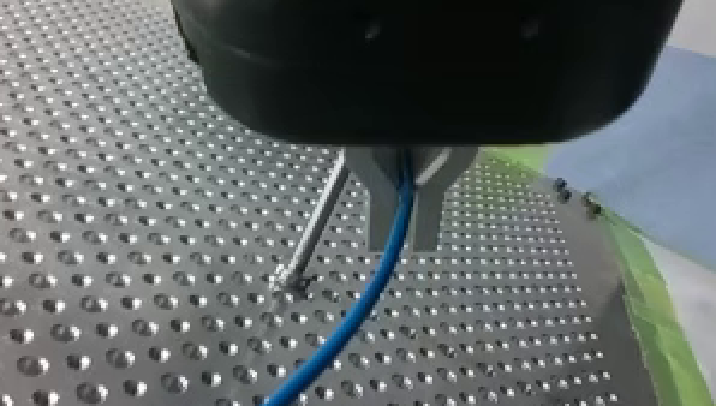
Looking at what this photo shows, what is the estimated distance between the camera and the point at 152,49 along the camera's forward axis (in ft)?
1.775

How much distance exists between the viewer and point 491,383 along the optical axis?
0.334 meters

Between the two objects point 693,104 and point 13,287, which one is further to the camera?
point 693,104

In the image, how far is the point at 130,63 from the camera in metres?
0.496

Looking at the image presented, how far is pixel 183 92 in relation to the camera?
19.26 inches

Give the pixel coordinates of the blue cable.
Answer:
(332, 344)

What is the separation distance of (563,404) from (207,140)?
0.246 meters

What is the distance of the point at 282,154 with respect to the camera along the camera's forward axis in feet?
1.539

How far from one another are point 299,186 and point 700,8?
104.0 cm

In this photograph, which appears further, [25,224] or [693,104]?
[693,104]

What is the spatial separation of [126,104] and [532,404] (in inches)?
11.09

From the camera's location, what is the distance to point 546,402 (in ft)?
1.113

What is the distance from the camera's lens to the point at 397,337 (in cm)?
33.2

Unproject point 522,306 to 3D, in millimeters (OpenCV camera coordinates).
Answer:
(95, 59, 421)

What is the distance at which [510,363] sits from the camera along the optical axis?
35.6 cm

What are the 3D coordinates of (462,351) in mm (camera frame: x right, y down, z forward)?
(49, 71, 346)

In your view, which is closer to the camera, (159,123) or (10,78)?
(10,78)

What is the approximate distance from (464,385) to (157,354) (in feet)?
0.450
